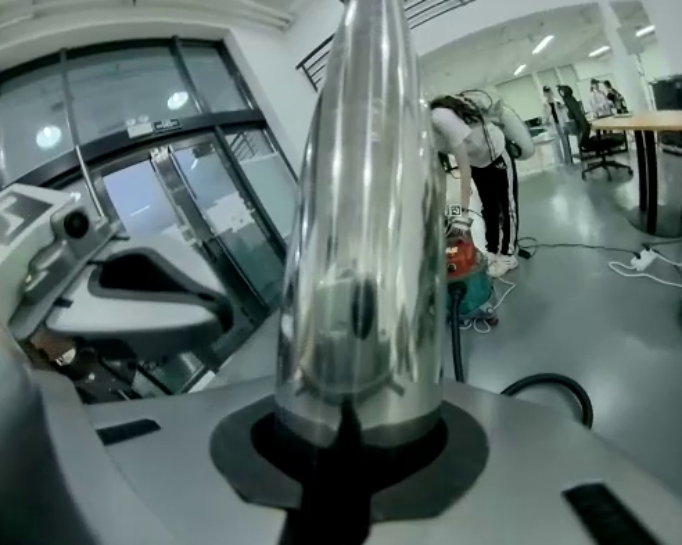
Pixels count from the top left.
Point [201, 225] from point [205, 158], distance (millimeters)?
about 891 mm
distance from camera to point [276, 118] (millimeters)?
about 2764 mm
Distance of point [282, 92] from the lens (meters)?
about 2.815 m
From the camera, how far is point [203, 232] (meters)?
about 2.127 m
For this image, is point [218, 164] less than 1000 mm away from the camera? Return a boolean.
false
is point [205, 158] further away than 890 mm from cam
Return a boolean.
true
